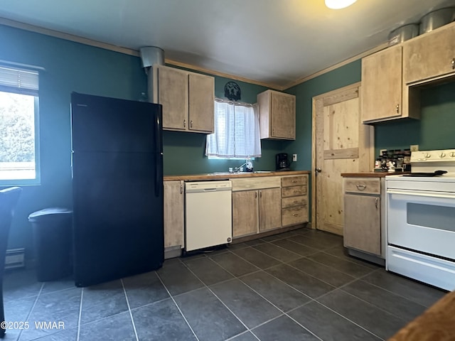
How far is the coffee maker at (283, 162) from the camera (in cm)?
407.8
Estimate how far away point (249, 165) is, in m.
3.67
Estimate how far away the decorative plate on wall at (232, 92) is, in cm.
367.8
